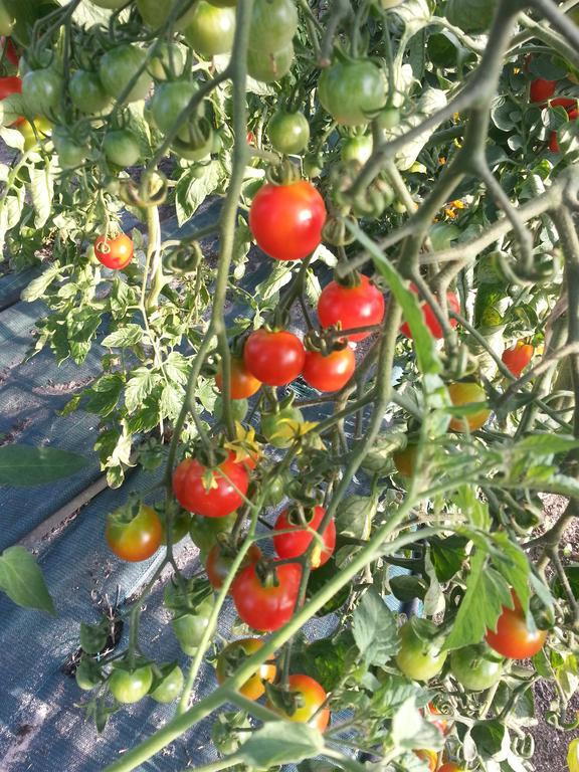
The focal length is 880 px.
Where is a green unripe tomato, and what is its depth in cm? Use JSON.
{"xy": [419, 651], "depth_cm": 40.9}
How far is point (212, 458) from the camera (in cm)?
36.5
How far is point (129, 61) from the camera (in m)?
0.356
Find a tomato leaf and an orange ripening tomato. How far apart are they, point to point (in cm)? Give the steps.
Tomato leaf: pixel (478, 603), depth ≈ 31.9 cm
Orange ripening tomato: pixel (515, 634), depth ≈ 37.0 cm
Offset in the image plane ≈ 3.7 cm
Depth offset = 37.0 − 31.9 = 5.1 cm
Total distance = √(offset in the image plane² + depth offset²) = √(3.7² + 5.1²) = 6.3 cm
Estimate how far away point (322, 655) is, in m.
0.422
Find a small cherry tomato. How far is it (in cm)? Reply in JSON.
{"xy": [287, 219], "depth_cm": 35.7}
